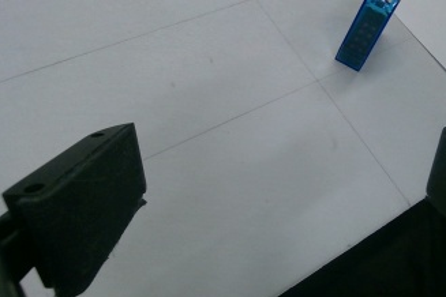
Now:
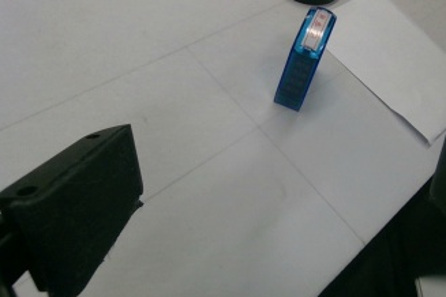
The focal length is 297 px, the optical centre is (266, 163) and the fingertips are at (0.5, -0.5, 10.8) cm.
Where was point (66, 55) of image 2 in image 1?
out of view
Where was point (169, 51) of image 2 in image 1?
[239, 0]
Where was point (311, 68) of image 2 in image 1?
[378, 29]
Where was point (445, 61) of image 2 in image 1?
out of view
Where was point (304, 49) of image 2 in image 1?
[377, 2]
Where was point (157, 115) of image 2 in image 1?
[222, 57]
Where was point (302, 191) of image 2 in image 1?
[352, 145]
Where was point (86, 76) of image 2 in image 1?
[162, 15]
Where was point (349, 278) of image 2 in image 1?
[387, 241]
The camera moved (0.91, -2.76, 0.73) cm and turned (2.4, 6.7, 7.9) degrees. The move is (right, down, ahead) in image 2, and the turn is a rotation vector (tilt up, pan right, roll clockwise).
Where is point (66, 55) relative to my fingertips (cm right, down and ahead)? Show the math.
Same point in image 1: out of view, so can't triangulate
Depth by eye ~ 21.2 cm
Right of the camera ~ -14.4 cm
Down from the camera ~ -7.9 cm
Offset = (right, down, depth) - fingertips = (-14.4, -7.9, 21.2) - (0.5, -0.5, 10.8) = (-14.9, -7.4, 10.4) cm
Would the fingertips close on that exact spot? no
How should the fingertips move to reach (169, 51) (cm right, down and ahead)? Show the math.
Same point in image 1: (239, 0)
Lens distortion: small
With the camera's turn undone = (239, 0) rotated by (-2.4, -6.7, -7.9) degrees = (183, 20)
Disparity in y = 20 - 51 = -31 px
Pixels from centre = 20 - 163 = -143 px
Depth = (focal length * move down - pixels from centre * move ahead) / disparity = (297 * (-2.76) - (-143) * 0.73) / (-31) = (-819.72 - (-104.39)) / (-31) = -715.33 / (-31) = 23.1 cm
Right of the camera = (x - centre x) * depth / focal length = (169 - 266) * 23.1 / 297 = -7.5 cm
Down from the camera = (y - centre y) * depth / focal length = (51 - 163) * 23.1 / 297 = -8.7 cm
Offset = (right, down, depth) - fingertips = (-7.5, -8.7, 23.1) - (0.5, -0.5, 10.8) = (-8.0, -8.2, 12.3) cm
Would the fingertips close on that exact spot? no
